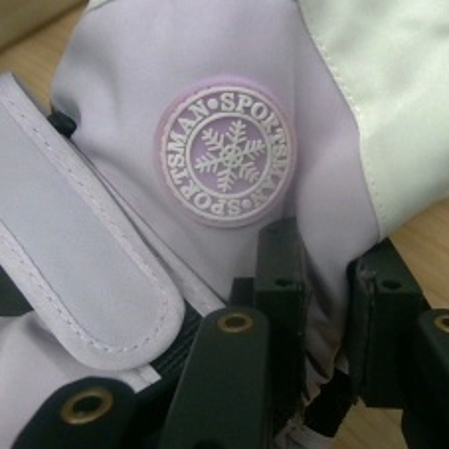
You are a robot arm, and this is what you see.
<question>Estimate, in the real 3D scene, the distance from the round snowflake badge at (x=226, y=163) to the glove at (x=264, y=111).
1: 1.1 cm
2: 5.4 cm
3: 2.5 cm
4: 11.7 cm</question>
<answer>1</answer>
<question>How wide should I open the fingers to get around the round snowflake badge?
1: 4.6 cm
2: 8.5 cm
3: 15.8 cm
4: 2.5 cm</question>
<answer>4</answer>
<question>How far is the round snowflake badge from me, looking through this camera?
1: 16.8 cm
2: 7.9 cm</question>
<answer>2</answer>
